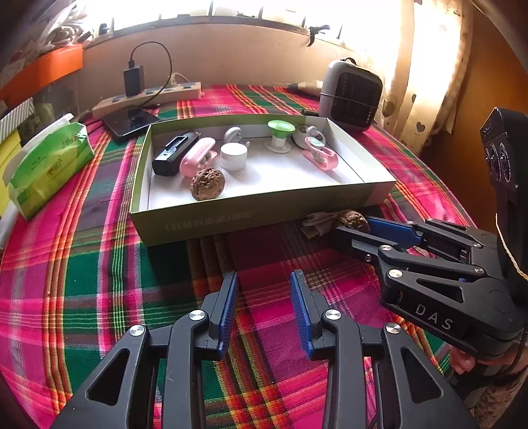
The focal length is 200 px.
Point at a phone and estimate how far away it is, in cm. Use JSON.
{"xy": [125, 124], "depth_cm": 24.0}
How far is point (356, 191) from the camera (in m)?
0.167
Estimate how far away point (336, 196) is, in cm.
16.2
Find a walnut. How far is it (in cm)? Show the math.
Location: (208, 183)
Endpoints: (190, 186), (225, 181)
Apparent span = sqrt((225 - 190)^2 + (186 - 181)^2) = 35 px
Real span ≈ 2.8 cm
Distance from the camera = focal length * real span / apparent span = 200 * 2.8 / 35 = 16.0 cm
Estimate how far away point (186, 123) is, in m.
0.203
